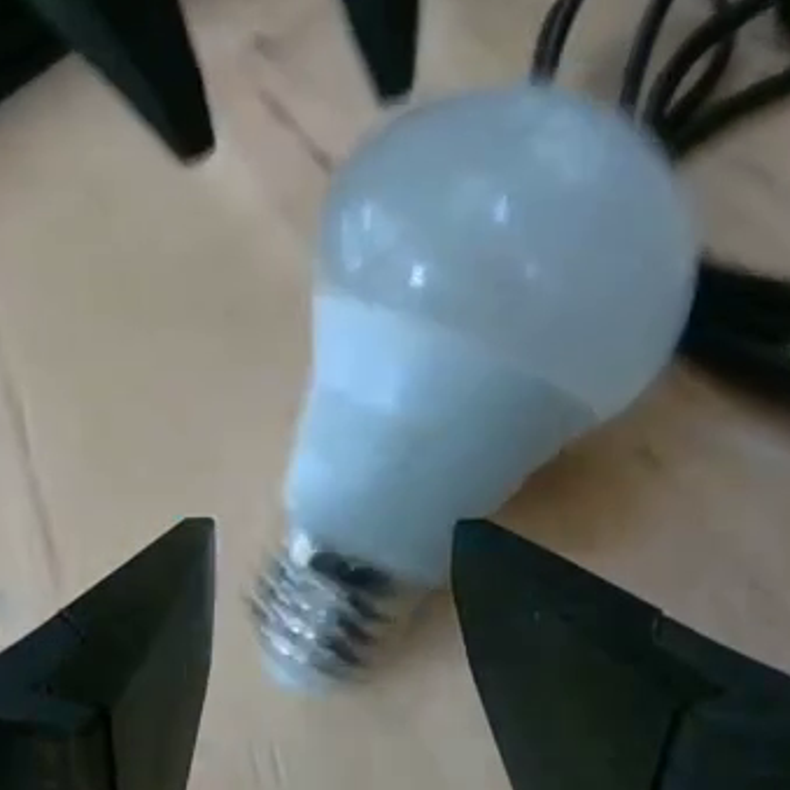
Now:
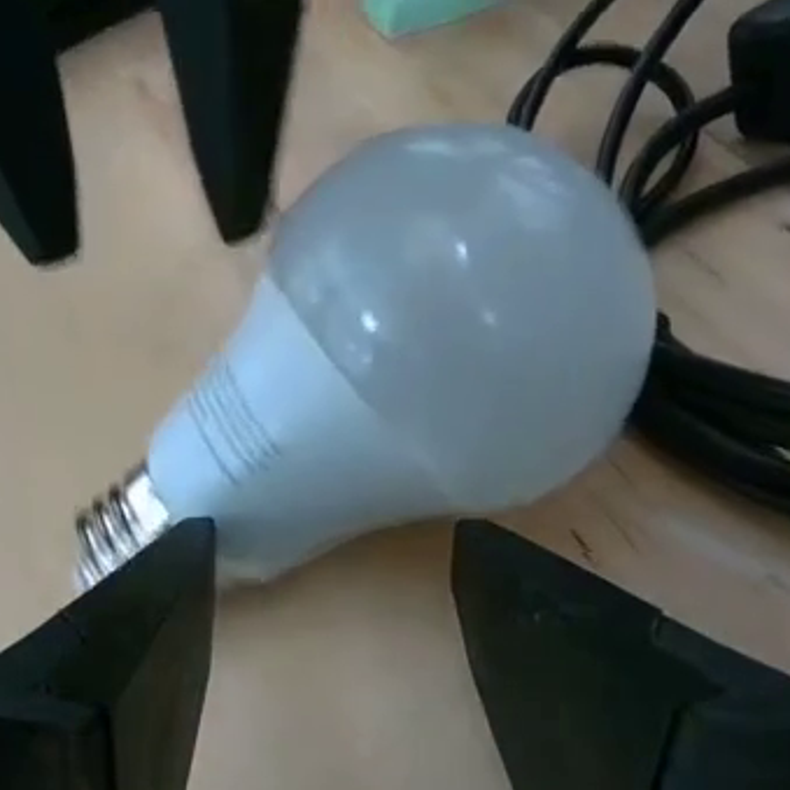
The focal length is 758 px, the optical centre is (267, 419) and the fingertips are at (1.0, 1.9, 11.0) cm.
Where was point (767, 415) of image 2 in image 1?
out of view
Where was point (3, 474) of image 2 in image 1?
[100, 438]
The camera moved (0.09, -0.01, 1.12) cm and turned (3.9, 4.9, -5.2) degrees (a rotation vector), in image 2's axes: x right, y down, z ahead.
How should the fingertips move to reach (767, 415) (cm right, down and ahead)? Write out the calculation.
Same point in image 1: out of view, so can't triangulate
Depth by eye ≈ 10.9 cm
Right of the camera = (x − centre x) × depth / focal length = (767 − 267) × 10.9 / 758 = 7.2 cm
Down from the camera = (y − centre y) × depth / focal length = (415 − 419) × 10.9 / 758 = -0.1 cm
Offset = (right, down, depth) − fingertips = (7.2, -0.1, 10.9) − (1.0, 1.9, 11.0) = (6.2, -2.0, -0.1) cm
Between the fingers? no
